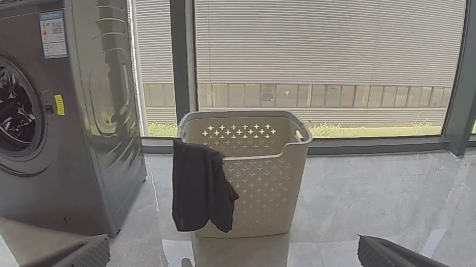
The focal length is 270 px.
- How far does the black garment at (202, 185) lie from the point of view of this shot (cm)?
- 67.3 centimetres
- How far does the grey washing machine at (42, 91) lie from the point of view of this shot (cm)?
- 60.1 centimetres
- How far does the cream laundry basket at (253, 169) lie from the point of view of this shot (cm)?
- 69.9 centimetres
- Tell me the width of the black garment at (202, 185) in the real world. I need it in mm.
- 162 millimetres
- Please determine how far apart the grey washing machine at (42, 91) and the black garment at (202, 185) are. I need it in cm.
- 48.4 centimetres
